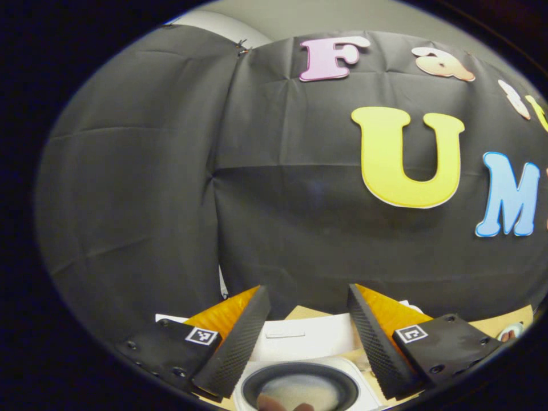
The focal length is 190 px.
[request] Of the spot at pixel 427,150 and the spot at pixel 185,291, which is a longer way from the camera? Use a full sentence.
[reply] Comparing the spot at pixel 185,291 and the spot at pixel 427,150, the more distant object is the spot at pixel 185,291.
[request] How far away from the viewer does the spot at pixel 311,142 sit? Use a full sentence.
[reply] The distance from the camera to the spot at pixel 311,142 comes out to 21.4 inches.
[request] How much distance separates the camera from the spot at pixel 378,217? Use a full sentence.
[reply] Judging by eye, the spot at pixel 378,217 is 18.5 inches from the camera.
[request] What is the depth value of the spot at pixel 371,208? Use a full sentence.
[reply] In this image, the depth of the spot at pixel 371,208 is roughly 18.8 inches.
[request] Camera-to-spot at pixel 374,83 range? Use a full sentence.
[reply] Seen from the camera, the spot at pixel 374,83 lies at a depth of 16.2 inches.
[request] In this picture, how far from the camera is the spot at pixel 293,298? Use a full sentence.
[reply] The picture puts the spot at pixel 293,298 at a depth of 25.4 inches.
